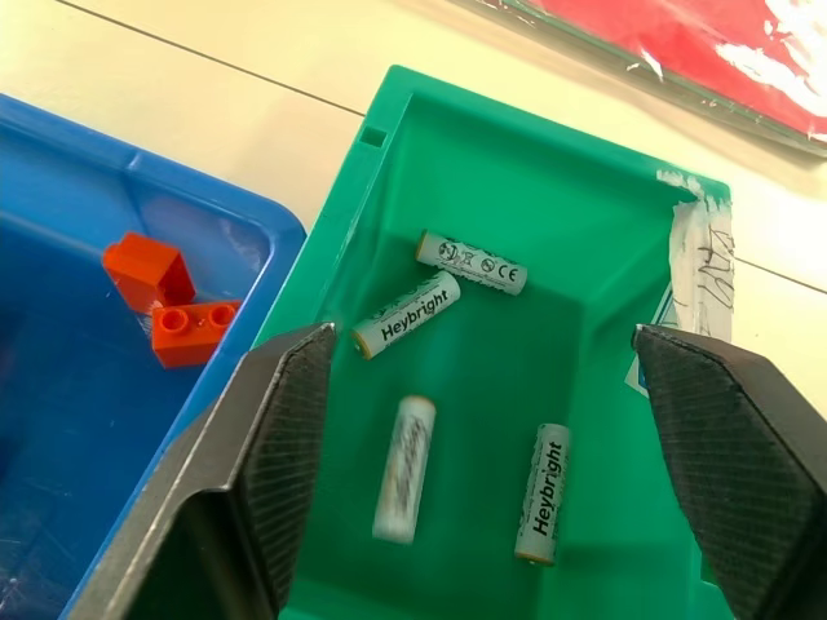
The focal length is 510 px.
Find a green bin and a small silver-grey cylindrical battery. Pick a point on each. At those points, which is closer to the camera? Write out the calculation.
Green bin: at (443, 160), depth ~ 19.3 cm
Small silver-grey cylindrical battery: at (437, 251), depth ~ 22.5 cm
Compare the depths: 19.3 < 22.5
Closer: green bin
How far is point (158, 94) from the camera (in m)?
0.25
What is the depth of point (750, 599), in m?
0.07
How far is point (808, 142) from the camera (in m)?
0.33
